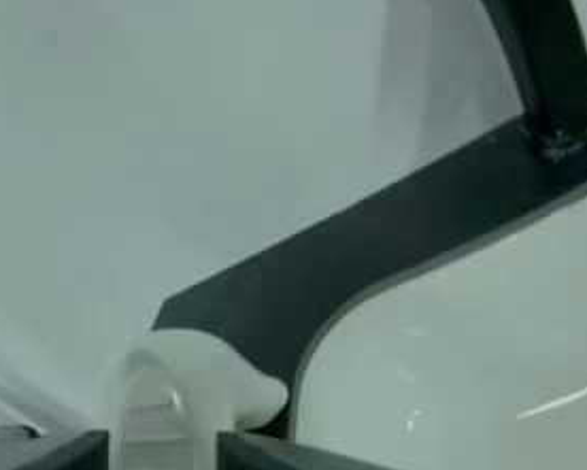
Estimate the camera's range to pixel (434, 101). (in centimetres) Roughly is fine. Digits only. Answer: 24
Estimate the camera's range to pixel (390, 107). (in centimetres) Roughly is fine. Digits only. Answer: 25
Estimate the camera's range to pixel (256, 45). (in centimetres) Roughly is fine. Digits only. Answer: 22
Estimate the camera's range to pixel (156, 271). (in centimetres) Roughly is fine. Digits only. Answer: 33
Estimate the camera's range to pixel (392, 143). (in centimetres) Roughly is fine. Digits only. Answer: 26
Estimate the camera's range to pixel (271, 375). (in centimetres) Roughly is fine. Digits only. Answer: 20
